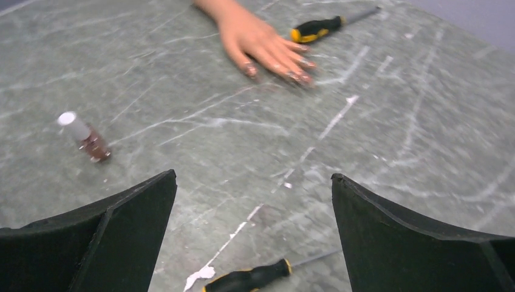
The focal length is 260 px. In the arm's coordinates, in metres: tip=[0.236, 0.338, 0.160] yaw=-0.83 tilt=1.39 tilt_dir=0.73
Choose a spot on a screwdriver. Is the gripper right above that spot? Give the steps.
Screwdriver: pixel (245, 280)
Where the gripper would land: (251, 233)
Gap right in the picture ≈ -0.004 m
Gap up in the picture ≈ -0.045 m
Picture right, in the arm's axes = (cos(yaw), sin(yaw)) = (cos(-0.83), sin(-0.83)) = (0.675, -0.738)
Picture up, in the arm's axes = (-sin(yaw), cos(yaw)) = (0.738, 0.675)
Move = gap right * picture right + gap up * picture up = -0.004 * (0.675, -0.738) + (-0.045) * (0.738, 0.675) = (-0.036, -0.027) m
Target = tip + move = (0.236, 0.338) + (-0.036, -0.027) = (0.200, 0.311) m
Distance to move = sqrt((-0.036)^2 + (-0.027)^2) = 0.045 m
Lined up (within 0.02 m)? 0.045 >= 0.02, so no
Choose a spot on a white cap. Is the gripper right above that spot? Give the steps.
White cap: pixel (76, 127)
Where the gripper would land: (251, 233)
Gap right in the picture ≈ -0.177 m
Gap up in the picture ≈ 0.088 m
Picture right, in the arm's axes = (cos(yaw), sin(yaw)) = (cos(-0.83), sin(-0.83)) = (0.675, -0.738)
Picture up, in the arm's axes = (-sin(yaw), cos(yaw)) = (0.738, 0.675)
Move = gap right * picture right + gap up * picture up = -0.177 * (0.675, -0.738) + 0.088 * (0.738, 0.675) = (-0.055, 0.190) m
Target = tip + move = (0.236, 0.338) + (-0.055, 0.190) = (0.181, 0.528) m
Distance to move = sqrt((-0.055)^2 + 0.190^2) = 0.198 m
Lined up (within 0.02 m)? 0.198 >= 0.02, so no
